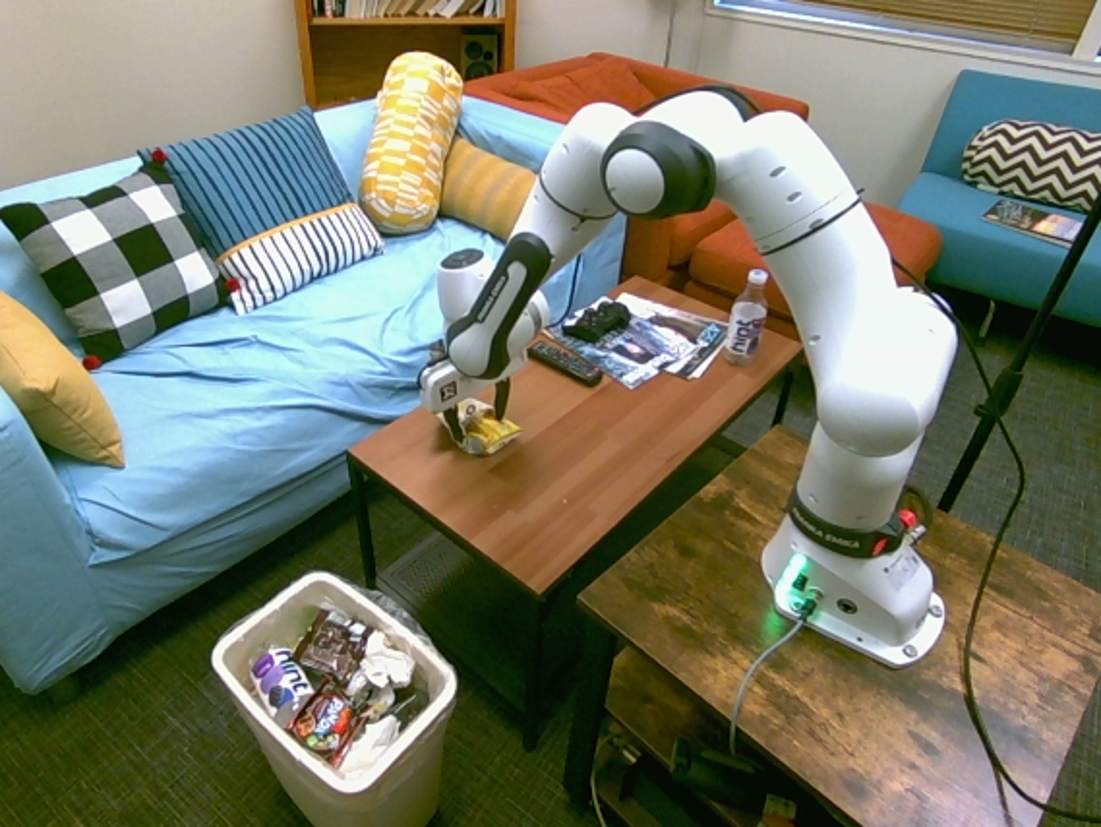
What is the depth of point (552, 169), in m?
0.927
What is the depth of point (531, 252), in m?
0.957
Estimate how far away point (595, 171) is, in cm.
88.6
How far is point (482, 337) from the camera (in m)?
1.047
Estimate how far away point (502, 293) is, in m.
1.001
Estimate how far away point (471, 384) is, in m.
1.265
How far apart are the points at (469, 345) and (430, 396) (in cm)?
19.1
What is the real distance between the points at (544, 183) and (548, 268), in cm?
10.4
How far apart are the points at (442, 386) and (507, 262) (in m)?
0.314
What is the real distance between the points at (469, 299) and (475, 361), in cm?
12.2
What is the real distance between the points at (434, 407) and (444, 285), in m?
0.209
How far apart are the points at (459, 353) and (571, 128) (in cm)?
34.3
